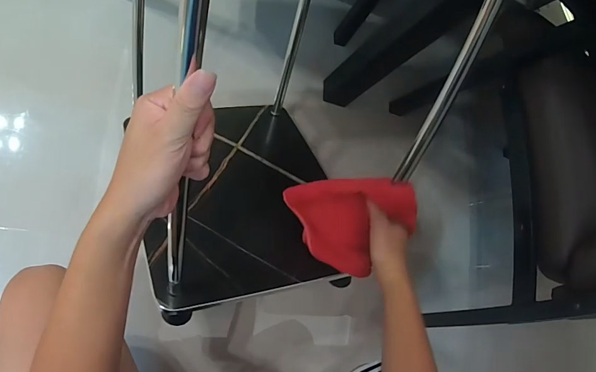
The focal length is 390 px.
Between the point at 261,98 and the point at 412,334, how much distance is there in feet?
2.02

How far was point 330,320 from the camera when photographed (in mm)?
796

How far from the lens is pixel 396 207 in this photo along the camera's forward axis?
46.5 centimetres

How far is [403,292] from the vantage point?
0.46m

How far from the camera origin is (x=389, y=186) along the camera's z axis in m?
0.48

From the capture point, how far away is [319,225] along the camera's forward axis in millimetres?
524

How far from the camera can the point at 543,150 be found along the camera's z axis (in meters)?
0.57

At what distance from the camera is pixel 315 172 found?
2.249 ft

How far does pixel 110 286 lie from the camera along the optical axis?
261 millimetres

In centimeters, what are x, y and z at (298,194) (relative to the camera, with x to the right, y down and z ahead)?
(0.0, 1.1, 54.3)

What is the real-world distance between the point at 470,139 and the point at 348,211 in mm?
829

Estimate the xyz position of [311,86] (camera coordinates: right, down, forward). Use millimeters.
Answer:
(36, -246, 936)

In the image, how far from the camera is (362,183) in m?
0.49

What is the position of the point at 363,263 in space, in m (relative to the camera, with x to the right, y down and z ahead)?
(0.091, 0.105, 0.520)

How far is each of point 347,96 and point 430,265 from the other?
0.47 metres

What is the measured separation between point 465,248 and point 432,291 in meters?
0.19

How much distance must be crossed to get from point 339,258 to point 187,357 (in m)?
0.37
